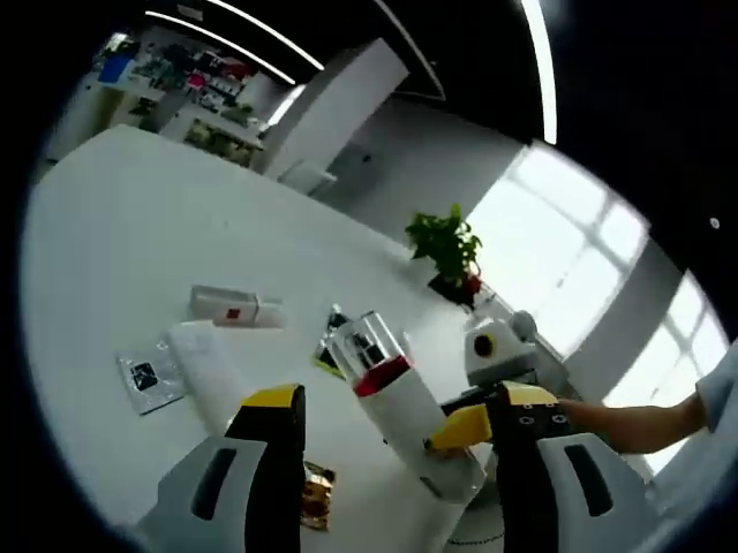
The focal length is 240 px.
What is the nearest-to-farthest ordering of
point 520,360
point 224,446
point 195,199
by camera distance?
point 224,446 → point 520,360 → point 195,199

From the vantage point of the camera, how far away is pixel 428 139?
2588 millimetres

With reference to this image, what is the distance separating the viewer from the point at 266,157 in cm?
212.3

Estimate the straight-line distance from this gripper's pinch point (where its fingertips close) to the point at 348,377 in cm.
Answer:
4.6

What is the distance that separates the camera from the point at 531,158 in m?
2.092

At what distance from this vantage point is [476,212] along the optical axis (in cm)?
232.9

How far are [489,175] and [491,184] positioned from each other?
115 millimetres

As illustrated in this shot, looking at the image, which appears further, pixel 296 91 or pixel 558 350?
pixel 296 91

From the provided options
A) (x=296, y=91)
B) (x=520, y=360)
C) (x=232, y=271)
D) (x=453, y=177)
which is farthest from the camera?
(x=296, y=91)

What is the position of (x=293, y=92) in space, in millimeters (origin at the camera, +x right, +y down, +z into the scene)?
(-2148, -4113, 3727)

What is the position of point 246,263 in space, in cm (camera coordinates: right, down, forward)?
(-23.8, -3.3, 34.3)

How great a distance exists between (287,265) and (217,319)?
0.230 m

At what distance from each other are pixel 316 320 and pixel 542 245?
2.321 m

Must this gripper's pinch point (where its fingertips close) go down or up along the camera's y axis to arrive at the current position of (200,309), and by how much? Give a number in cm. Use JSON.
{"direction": "up", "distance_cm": 2.4}

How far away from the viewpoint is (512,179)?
7.152 feet

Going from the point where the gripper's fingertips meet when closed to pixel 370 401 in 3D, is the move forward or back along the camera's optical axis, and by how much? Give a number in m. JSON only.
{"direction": "forward", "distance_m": 0.022}

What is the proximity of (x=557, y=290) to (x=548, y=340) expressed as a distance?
0.477m

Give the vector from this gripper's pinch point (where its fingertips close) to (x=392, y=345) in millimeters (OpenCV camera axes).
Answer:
(2, -9, 39)

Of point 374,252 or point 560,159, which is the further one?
point 560,159

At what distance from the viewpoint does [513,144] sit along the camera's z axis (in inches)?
85.47

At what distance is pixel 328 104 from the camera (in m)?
1.967

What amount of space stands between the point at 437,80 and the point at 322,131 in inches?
61.13

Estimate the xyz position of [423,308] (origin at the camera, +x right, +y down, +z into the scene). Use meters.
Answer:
(0.102, 0.081, 0.809)

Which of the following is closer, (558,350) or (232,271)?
(232,271)

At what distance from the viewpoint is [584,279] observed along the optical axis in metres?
1.807

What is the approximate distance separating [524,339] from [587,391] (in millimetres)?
2440

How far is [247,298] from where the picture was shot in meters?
0.249
